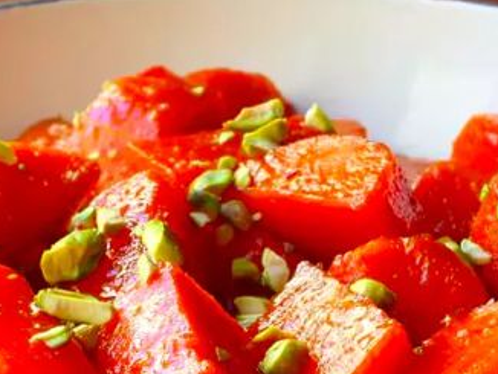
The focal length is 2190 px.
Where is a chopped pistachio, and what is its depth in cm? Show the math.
Position in the image: (74, 306)
Opposite edges: (35, 298), (112, 315)
Size in the image = sqrt((112 - 35)^2 + (315 - 298)^2) = 79 px
Physical size: about 1.6 cm
Distance = focal length * physical size / size in the image = 2190 * 1.6 / 79 = 44.4 cm
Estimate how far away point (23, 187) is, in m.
0.510
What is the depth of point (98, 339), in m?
0.456
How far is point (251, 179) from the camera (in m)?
0.504
